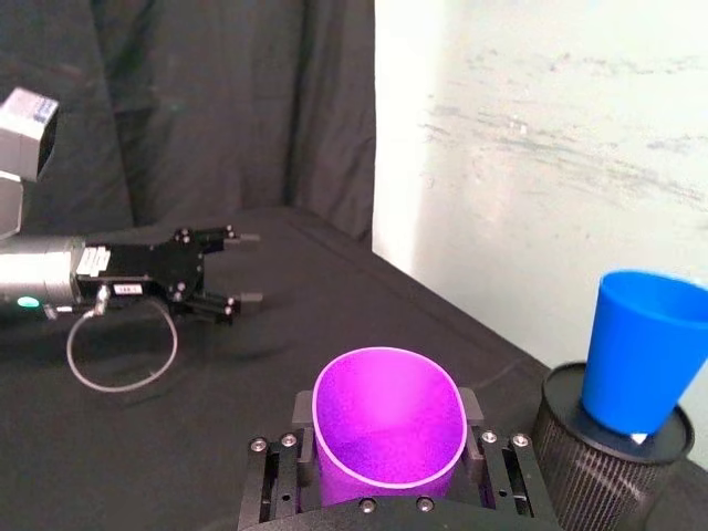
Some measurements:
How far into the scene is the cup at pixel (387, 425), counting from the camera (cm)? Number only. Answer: 17.2
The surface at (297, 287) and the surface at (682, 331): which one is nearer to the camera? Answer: surface at (682, 331)
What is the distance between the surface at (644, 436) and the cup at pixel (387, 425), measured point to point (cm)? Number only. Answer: 17.9
